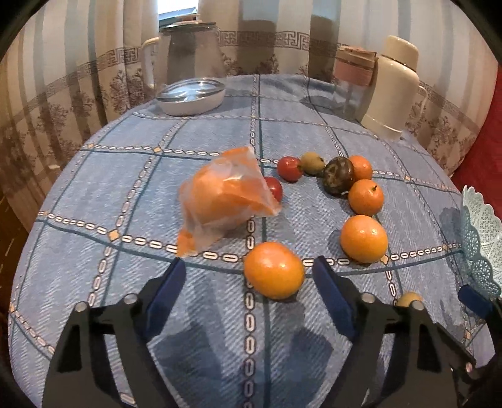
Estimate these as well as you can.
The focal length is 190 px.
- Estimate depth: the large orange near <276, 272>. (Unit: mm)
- Estimated at 110 millimeters.
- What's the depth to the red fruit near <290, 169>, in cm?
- Estimated at 19.8 centimeters.
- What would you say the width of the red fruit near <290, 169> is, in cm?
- I'd say 2.8 centimeters.
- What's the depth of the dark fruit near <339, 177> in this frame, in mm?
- I'd say 185 millimeters.
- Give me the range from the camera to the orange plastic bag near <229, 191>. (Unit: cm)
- Approximately 12.8 centimeters.
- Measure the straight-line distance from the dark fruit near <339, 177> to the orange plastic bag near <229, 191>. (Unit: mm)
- Just about 123 millimeters.
